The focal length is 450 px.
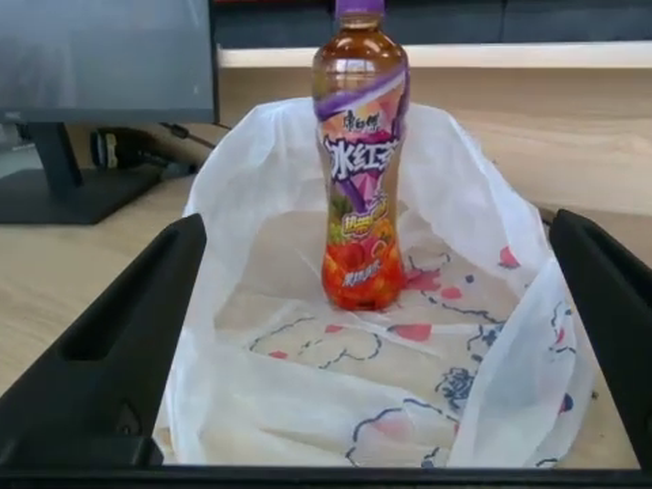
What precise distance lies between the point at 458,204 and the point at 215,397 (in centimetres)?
24.3

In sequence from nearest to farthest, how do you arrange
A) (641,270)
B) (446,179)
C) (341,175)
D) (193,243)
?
(641,270) < (193,243) < (341,175) < (446,179)

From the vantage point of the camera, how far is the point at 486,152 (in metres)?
0.524

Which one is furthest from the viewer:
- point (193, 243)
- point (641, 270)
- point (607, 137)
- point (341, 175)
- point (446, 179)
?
point (607, 137)

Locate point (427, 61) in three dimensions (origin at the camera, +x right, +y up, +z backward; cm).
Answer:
(9.8, 17.6, -42.0)

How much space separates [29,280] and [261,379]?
28.9 cm

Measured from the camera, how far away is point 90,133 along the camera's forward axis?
71.2 cm

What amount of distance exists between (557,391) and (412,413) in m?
0.081

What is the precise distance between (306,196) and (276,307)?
0.398ft

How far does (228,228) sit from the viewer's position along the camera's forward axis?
35.1 centimetres

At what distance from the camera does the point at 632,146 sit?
0.456m

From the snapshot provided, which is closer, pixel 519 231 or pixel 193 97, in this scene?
pixel 519 231

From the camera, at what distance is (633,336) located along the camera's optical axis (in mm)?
84

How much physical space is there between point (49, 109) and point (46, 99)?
0.011 meters

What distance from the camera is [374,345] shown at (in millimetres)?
308

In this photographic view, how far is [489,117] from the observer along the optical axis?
0.502 metres

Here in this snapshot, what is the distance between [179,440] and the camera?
21.0 centimetres

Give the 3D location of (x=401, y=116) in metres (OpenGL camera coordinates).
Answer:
(0.051, 0.086, -0.296)

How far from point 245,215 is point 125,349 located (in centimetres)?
30.7

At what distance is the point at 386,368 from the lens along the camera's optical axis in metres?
0.287

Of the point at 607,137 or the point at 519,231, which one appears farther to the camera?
the point at 607,137

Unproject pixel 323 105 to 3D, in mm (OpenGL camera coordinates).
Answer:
(-1, 91, -291)

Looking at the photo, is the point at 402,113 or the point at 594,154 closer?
the point at 402,113
